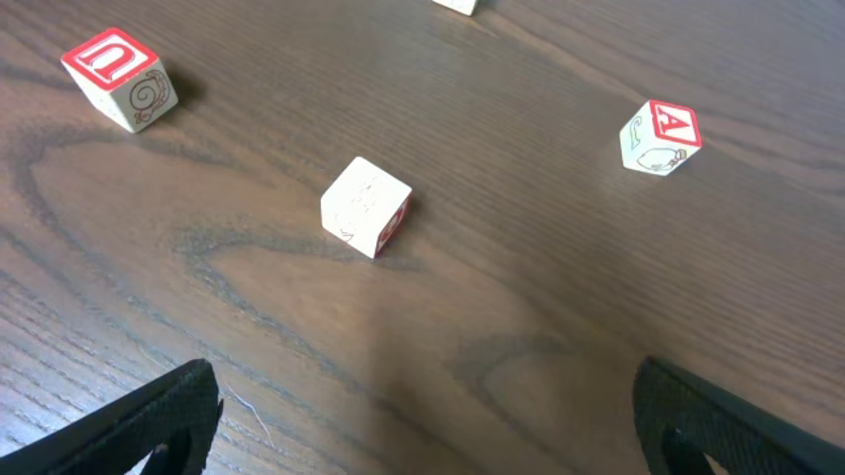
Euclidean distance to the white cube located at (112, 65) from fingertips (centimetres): 20.6
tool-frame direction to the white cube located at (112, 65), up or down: up
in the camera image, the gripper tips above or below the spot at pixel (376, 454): above
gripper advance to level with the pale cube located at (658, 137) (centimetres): 16.9
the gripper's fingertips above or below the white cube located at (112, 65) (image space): below
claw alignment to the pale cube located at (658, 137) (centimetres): 13.3 right, 2.2 up
